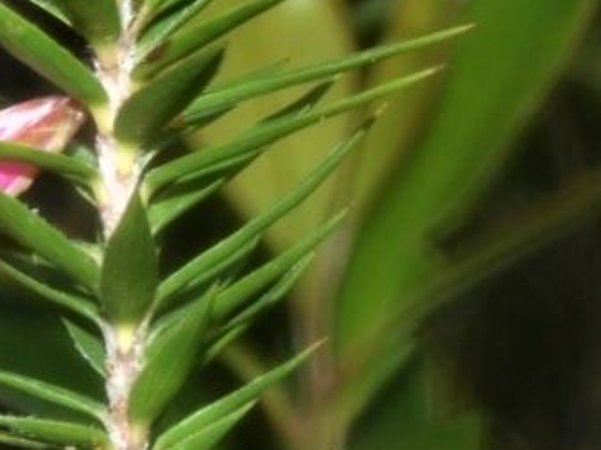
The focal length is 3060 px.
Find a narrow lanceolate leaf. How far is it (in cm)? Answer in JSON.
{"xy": [305, 76], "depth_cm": 12.5}
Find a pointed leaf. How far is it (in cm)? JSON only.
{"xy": [17, 34], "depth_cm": 12.7}
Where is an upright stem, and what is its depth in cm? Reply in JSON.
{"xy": [124, 339], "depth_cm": 12.9}
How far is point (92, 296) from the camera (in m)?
0.132
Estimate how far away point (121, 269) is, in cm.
12.6
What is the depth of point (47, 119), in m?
0.132
